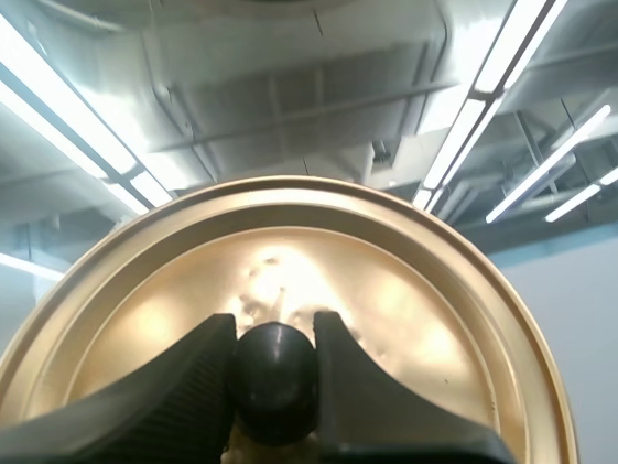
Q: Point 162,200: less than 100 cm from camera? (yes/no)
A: No
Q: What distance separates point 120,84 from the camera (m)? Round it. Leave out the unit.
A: 2.04
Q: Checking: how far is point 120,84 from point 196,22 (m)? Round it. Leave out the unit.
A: 0.46
